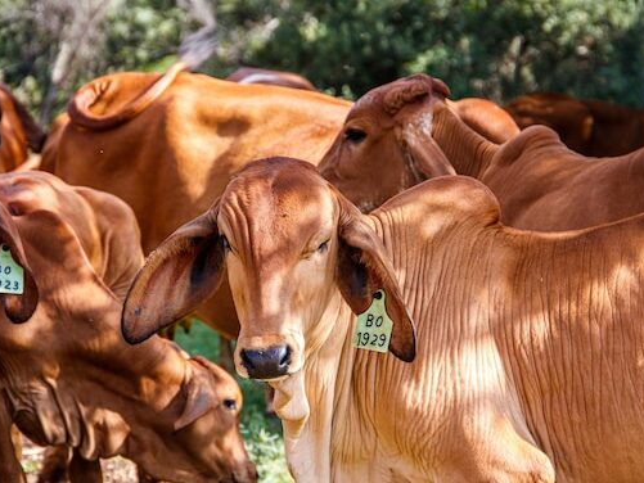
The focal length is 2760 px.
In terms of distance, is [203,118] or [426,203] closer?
[426,203]

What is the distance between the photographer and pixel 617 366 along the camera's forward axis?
870cm

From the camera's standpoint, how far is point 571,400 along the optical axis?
8.75m

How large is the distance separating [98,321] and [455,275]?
3074 mm

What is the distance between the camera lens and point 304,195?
8.40 meters

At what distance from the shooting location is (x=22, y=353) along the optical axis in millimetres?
11727

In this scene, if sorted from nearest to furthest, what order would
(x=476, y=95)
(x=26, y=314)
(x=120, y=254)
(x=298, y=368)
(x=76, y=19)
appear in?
(x=298, y=368)
(x=26, y=314)
(x=120, y=254)
(x=476, y=95)
(x=76, y=19)

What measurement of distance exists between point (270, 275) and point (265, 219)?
0.22 meters

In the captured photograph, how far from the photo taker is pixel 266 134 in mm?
14477

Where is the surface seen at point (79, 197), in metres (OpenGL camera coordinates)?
(-1.21, 0.22, -13.67)

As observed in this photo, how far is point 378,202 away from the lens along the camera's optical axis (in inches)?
495

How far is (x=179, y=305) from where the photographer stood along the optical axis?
8.76 metres

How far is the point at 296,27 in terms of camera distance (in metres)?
23.6

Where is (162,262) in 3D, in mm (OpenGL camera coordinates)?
(-502, -67, -8669)

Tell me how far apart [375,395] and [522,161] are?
3909 mm

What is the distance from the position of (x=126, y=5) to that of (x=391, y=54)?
10.2 meters

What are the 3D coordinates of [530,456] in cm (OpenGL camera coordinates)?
(65, -67, -857)

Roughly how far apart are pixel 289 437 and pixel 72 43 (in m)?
23.0

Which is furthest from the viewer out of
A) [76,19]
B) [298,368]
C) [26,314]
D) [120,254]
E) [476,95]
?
[76,19]

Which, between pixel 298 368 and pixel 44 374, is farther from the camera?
pixel 44 374

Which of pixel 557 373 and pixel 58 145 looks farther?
pixel 58 145

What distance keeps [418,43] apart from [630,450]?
46.8 ft

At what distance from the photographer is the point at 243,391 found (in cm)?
1723
